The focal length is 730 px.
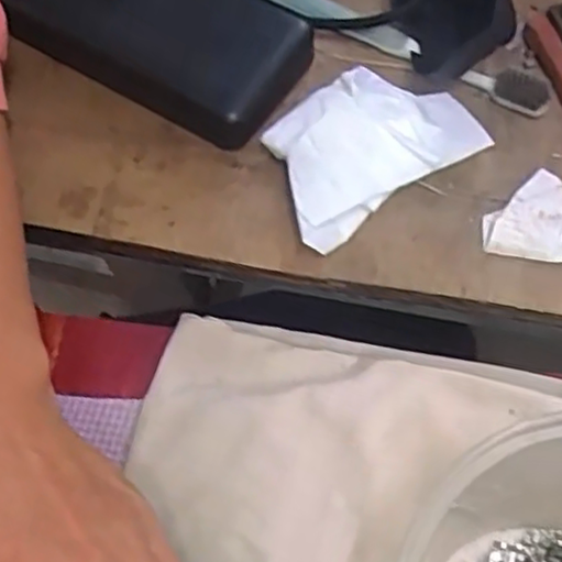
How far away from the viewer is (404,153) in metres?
0.322

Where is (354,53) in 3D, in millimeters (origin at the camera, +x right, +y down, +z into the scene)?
(37, -115, 367)

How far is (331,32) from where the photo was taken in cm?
37.0

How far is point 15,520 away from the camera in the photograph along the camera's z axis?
22.8cm

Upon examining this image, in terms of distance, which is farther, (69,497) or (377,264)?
(377,264)

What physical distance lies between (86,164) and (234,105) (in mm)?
76

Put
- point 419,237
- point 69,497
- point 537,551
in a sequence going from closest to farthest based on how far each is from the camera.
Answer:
point 69,497
point 537,551
point 419,237

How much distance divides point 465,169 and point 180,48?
0.144 metres

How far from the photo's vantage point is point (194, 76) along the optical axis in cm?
33.8

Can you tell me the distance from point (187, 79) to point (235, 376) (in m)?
0.137

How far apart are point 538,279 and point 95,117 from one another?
0.222 m

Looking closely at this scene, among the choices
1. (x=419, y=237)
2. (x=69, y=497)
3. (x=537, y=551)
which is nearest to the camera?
(x=69, y=497)

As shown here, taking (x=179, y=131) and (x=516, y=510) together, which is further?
(x=179, y=131)

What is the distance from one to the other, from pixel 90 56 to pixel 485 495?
0.268m

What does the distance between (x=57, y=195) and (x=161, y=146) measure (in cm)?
5.2

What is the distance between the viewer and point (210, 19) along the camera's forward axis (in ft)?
1.156

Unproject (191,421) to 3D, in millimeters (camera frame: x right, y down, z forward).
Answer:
(-37, 59, 309)

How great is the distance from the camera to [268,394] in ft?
1.028

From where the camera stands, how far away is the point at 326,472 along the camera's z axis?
11.71 inches

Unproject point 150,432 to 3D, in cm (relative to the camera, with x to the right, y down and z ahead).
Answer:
(-5.4, 6.3, 30.7)

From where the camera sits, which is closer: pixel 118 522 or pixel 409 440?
pixel 118 522

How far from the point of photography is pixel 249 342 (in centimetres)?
33.1

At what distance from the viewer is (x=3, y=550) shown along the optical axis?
0.221m
